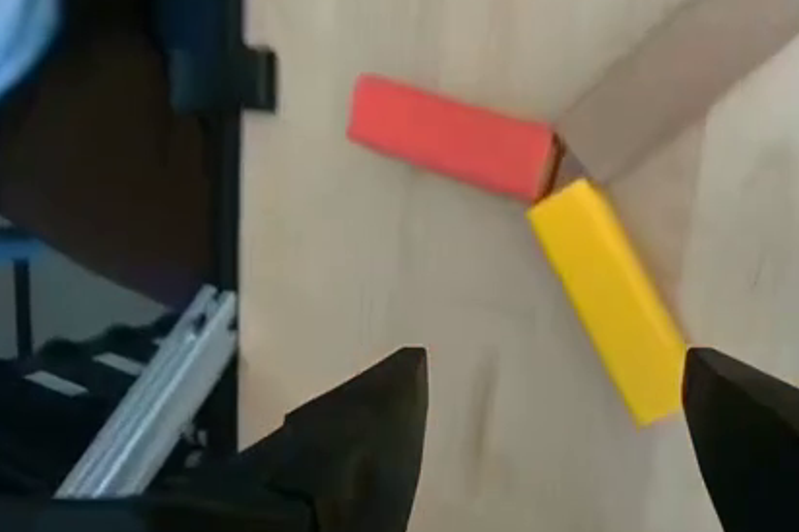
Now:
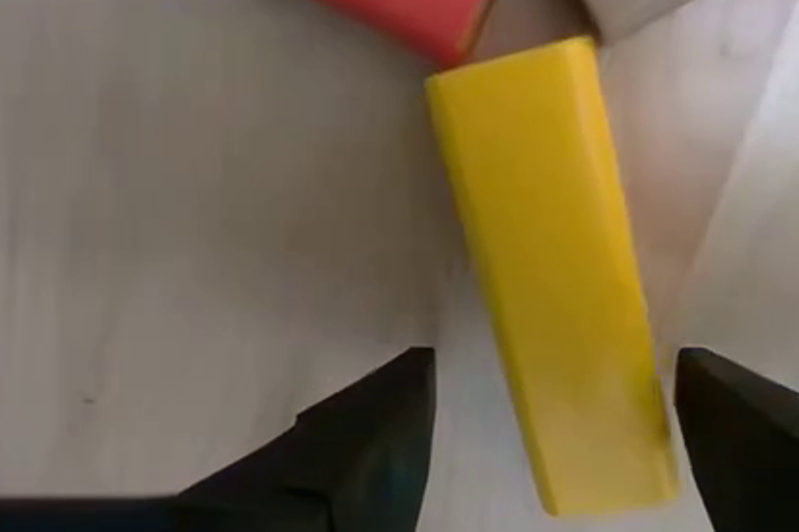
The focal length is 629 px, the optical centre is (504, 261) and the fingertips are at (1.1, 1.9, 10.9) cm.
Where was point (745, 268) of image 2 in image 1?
[713, 283]
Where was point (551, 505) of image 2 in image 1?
[634, 416]
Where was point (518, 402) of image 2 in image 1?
[610, 376]
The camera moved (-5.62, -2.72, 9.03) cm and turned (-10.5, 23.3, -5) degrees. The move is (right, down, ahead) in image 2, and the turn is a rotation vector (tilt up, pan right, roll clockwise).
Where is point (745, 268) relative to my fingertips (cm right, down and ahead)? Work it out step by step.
Same point in image 1: (713, 283)
Lens distortion: small
Corrected for the turn = (713, 283) rotated by (10.5, -23.3, 5) degrees = (453, 174)
Shift in x = 453 - 745 = -292 px
Pixels from centre = 453 - 504 = -51 px
Depth = (focal length · move right - pixels from centre · move ahead) / shift = (629 · (-5.62) - (-51) · 9.03) / (-292) = (-3534.98 - (-460.53)) / (-292) = -3074.45 / (-292) = 10.5 cm
Right of the camera = (x - centre x) · depth / focal length = (745 - 504) · 10.5 / 629 = 4.0 cm
Down from the camera = (y - centre y) · depth / focal length = (268 - 261) · 10.5 / 629 = 0.1 cm
Offset = (right, down, depth) - fingertips = (4.0, 0.1, 10.5) - (1.1, 1.9, 10.9) = (2.9, -1.8, -0.4) cm
Between the fingers? maybe
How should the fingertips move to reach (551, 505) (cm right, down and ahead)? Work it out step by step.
Same point in image 1: (634, 416)
Lens distortion: small
Corrected for the turn = (634, 416) rotated by (10.5, -23.3, 5) degrees = (365, 296)
Shift in y = 296 - 505 = -209 px
Pixels from centre = 296 - 261 = 35 px
Depth = (focal length · move down - pixels from centre · move ahead) / shift = (629 · (-2.72) - 35 · 9.03) / (-209) = (-1710.88 - 316.05) / (-209) = -2026.93 / (-209) = 9.7 cm
Right of the camera = (x - centre x) · depth / focal length = (551 - 504) · 9.7 / 629 = 0.7 cm
Down from the camera = (y - centre y) · depth / focal length = (505 - 261) · 9.7 / 629 = 3.8 cm
Offset = (right, down, depth) - fingertips = (0.7, 3.8, 9.7) - (1.1, 1.9, 10.9) = (-0.4, 1.9, -1.2) cm
Between the fingers? maybe
